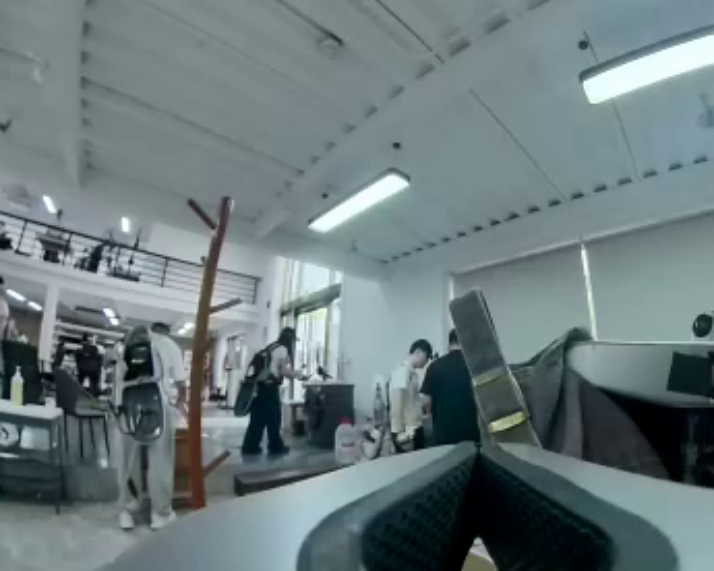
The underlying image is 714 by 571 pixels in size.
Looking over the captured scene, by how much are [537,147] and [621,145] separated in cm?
69.6

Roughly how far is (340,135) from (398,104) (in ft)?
1.896

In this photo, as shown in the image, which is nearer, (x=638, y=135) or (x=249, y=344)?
(x=638, y=135)

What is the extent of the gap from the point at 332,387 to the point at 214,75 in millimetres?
3592

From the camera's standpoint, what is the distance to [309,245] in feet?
13.504

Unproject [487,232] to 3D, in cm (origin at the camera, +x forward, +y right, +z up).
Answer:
(334.4, 146.3, 62.6)

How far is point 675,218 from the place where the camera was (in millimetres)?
1735

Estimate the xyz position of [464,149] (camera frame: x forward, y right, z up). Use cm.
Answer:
(218.3, 76.5, 105.6)

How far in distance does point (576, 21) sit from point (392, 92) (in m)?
1.139

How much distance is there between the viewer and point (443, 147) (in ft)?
7.249

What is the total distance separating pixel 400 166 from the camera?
8.296 feet

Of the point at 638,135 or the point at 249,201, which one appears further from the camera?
the point at 249,201

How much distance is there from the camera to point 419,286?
4.115 metres

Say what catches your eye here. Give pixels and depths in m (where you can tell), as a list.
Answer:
- coat rack (201, 350): 0.803 m
- gold buckle (508, 421)

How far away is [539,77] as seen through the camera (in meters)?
1.410

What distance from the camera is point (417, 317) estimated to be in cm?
408.2

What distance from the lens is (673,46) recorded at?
647 mm

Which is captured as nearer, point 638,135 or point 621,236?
point 638,135
